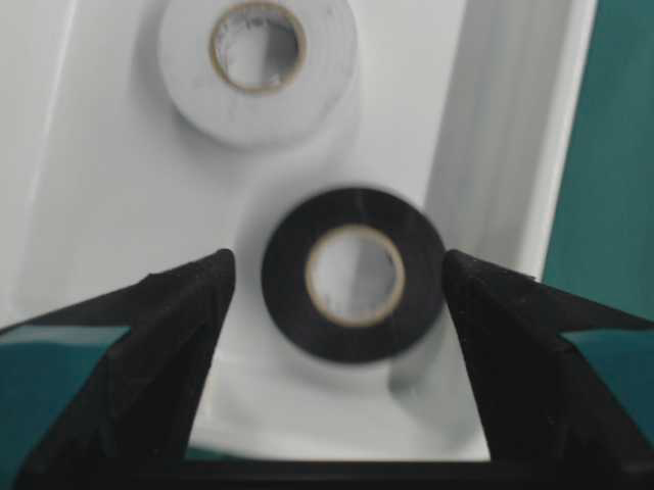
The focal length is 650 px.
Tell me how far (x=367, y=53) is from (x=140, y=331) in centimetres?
19.1

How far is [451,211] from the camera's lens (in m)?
0.263

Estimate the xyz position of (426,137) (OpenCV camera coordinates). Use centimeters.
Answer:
(4.5, -4.2, 26.4)

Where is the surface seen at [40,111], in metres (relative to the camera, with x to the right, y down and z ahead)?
(-0.113, -0.053, 0.266)

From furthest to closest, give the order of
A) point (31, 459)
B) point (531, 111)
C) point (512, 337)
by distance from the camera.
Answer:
1. point (531, 111)
2. point (512, 337)
3. point (31, 459)

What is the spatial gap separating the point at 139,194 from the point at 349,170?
3.44 inches

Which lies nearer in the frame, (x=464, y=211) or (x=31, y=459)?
(x=31, y=459)

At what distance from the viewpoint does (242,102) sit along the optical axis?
248 millimetres

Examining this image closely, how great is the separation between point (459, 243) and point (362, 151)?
54mm

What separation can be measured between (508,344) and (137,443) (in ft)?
0.234

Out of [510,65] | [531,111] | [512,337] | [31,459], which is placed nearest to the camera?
[31,459]

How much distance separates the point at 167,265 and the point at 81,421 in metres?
0.181

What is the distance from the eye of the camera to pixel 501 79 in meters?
0.259

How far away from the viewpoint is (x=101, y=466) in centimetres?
9.4

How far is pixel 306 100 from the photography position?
0.247 meters

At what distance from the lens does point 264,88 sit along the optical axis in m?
0.248

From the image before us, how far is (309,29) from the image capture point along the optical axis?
0.808 feet

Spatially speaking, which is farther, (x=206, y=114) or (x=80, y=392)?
(x=206, y=114)

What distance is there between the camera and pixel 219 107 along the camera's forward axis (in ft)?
0.816

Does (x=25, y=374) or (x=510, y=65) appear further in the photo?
(x=510, y=65)

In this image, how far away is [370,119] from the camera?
0.870 ft

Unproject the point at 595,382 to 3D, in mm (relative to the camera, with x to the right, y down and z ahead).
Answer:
(38, 19, 88)

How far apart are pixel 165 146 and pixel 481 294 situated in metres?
0.175
